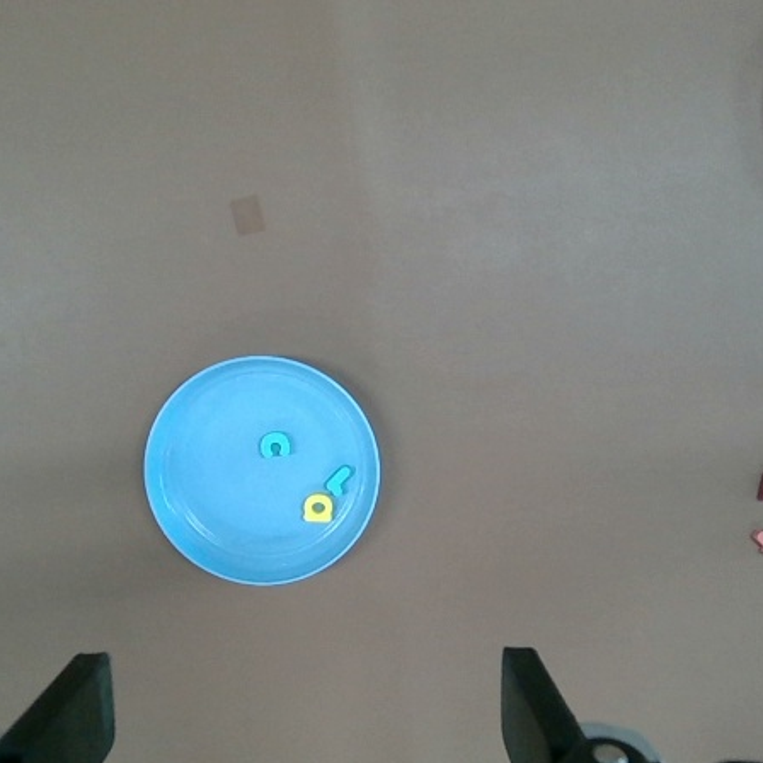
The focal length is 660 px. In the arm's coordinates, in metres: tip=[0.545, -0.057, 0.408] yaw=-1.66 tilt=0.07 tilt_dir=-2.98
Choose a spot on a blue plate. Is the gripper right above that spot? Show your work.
Blue plate: pixel (263, 467)
Spot straight below the gripper: (332, 415)
Error right in the picture ~ -0.061 m
Error up in the picture ~ -0.046 m
Picture right, in the arm's axes = (cos(yaw), sin(yaw)) = (cos(-1.66), sin(-1.66)) = (-0.089, -0.996)
Picture up, in the arm's axes = (-sin(yaw), cos(yaw)) = (0.996, -0.089)
Move = error right * picture right + error up * picture up = -0.061 * (-0.089, -0.996) + (-0.046) * (0.996, -0.089) = (-0.040, 0.065) m
Target = tip + move = (0.545, -0.057) + (-0.040, 0.065) = (0.505, 0.008) m
Length of the move = sqrt((-0.040)**2 + 0.065**2) = 0.076 m
Lined up (within 0.02 m)? 0.076 >= 0.02, so no
